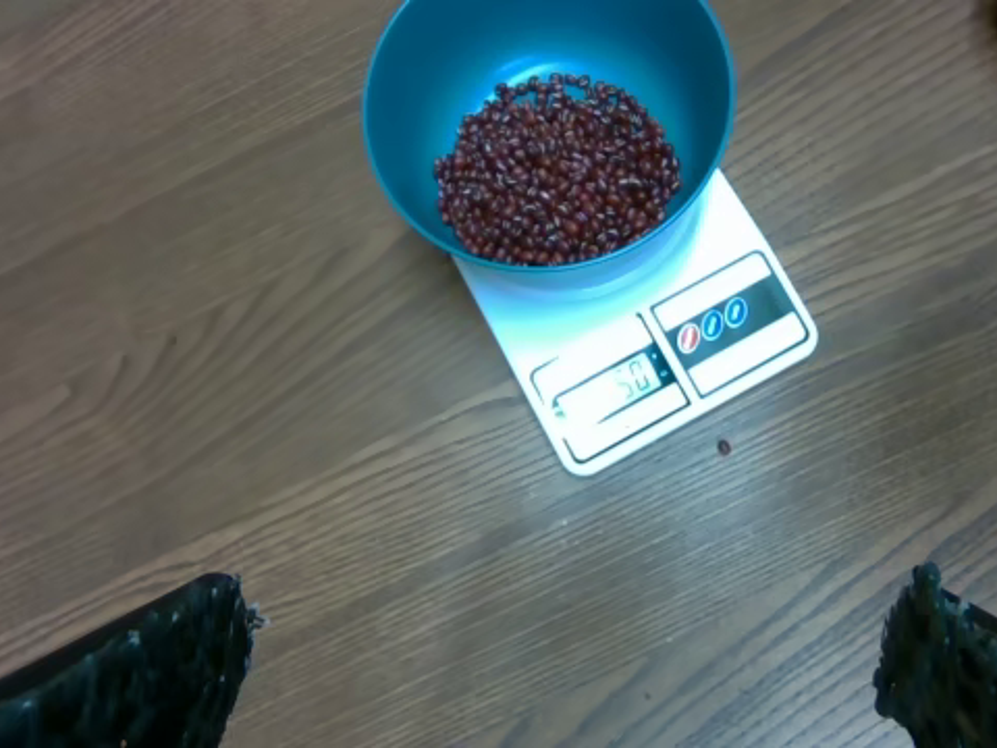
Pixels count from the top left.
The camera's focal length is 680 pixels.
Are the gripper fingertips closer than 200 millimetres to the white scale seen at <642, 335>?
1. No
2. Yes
1

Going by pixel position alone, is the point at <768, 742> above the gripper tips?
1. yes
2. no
2

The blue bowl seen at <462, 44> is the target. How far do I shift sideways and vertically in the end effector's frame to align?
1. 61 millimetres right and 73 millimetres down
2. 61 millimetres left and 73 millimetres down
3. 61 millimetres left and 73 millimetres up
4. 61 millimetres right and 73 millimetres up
3

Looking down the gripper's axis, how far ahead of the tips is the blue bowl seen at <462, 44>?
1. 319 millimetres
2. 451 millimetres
1

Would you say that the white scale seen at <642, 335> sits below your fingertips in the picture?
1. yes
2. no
2

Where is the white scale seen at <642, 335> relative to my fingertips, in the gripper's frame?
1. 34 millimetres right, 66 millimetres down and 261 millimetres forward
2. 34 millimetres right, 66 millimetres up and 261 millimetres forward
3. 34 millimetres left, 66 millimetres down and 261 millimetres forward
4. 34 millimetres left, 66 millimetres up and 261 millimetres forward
1

